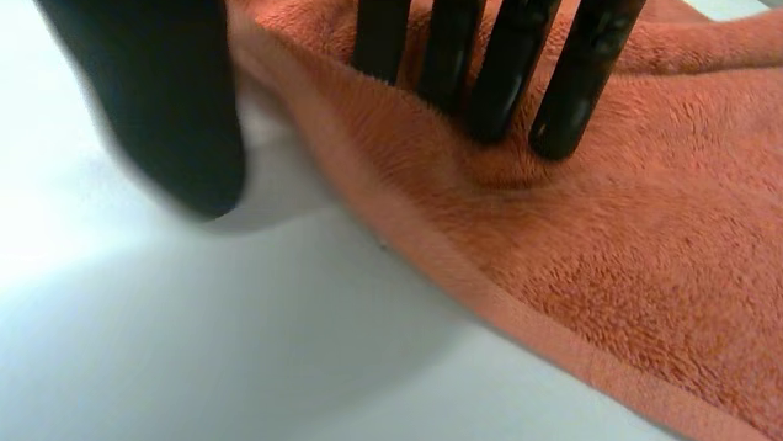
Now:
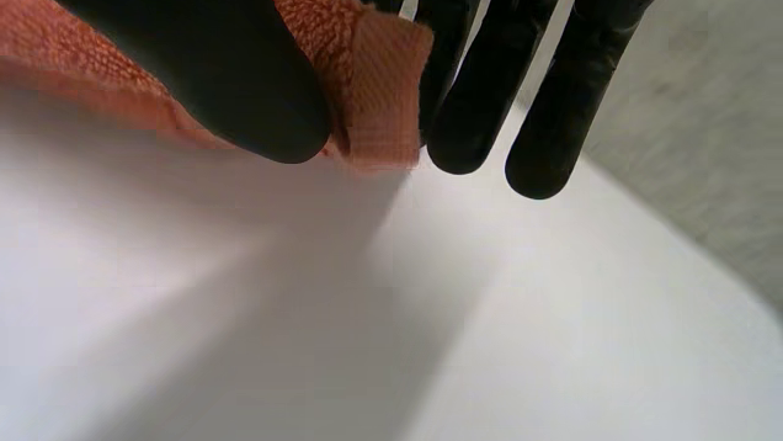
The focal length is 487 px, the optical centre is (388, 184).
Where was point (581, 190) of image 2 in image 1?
out of view
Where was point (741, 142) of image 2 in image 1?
out of view
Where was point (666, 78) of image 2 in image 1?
out of view
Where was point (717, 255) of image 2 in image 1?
out of view
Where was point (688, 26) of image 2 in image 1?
out of view
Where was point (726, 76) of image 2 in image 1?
out of view
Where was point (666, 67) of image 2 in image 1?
out of view
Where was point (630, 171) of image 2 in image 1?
out of view
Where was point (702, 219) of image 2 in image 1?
out of view
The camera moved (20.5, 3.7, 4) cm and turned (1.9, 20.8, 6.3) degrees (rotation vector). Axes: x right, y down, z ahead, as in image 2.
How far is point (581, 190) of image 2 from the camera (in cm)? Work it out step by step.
Match in image 1: out of view, so can't triangulate
Depth by eye ≈ 46.1 cm
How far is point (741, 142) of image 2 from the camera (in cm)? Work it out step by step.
Match in image 1: out of view, so can't triangulate
Depth by eye ≈ 47.8 cm
